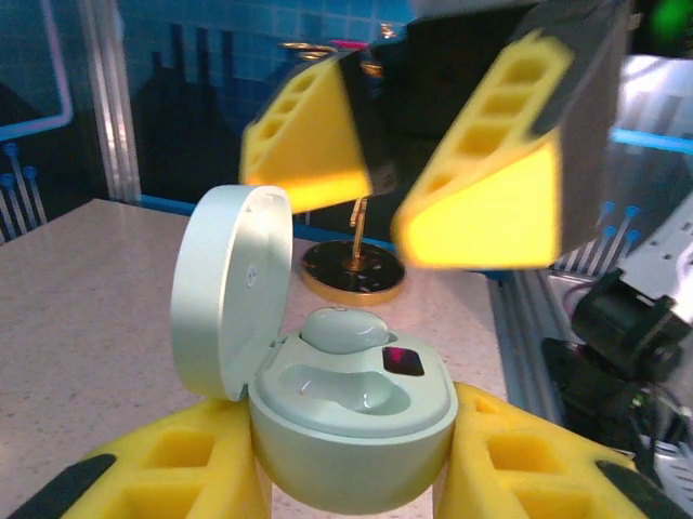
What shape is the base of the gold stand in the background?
It is a round, flat disc.
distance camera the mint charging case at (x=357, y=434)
0.063 m or so.
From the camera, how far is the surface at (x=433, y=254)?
It's 0.100 m away.
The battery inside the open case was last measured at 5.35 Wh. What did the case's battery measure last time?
5.35 Wh
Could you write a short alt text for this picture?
Yellow robot fingers hold an open pale green earbud case above a speckled tabletop.
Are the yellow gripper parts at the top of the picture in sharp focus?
No, they're blurry.
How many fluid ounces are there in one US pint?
There are 16 US fluid ounces in one US pint.
